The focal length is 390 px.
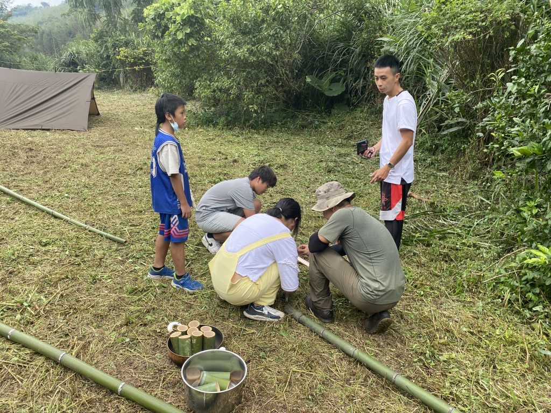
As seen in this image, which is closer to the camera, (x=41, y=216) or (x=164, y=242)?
(x=164, y=242)

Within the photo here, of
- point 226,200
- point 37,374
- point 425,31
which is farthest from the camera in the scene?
point 425,31

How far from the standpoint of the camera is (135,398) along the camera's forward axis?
1.91 m

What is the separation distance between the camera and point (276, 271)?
2596mm

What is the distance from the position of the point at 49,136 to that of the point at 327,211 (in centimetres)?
689

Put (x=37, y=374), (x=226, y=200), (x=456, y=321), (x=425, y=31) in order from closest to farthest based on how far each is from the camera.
1. (x=37, y=374)
2. (x=456, y=321)
3. (x=226, y=200)
4. (x=425, y=31)

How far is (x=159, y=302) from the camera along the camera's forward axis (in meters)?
2.78

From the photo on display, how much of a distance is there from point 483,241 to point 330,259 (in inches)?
65.7

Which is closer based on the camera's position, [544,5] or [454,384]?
[454,384]

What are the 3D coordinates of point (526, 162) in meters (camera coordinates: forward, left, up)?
(2.69, -1.74, 0.31)

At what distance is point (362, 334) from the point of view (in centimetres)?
250

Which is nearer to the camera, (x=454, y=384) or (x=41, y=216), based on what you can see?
(x=454, y=384)

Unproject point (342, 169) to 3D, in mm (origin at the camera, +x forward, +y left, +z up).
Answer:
(5781, -996, 548)

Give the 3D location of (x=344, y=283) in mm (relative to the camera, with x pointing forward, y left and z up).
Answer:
(2480, -437, -492)

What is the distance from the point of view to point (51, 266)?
3.14m

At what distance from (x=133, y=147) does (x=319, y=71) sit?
4.41 m

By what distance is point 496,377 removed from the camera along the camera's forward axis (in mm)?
2131

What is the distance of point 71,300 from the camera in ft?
8.98

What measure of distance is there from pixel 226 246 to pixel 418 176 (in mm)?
3609

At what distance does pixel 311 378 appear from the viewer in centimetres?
216

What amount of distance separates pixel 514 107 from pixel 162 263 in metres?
2.98

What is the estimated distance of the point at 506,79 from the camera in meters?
4.53

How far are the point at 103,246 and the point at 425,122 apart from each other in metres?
4.86
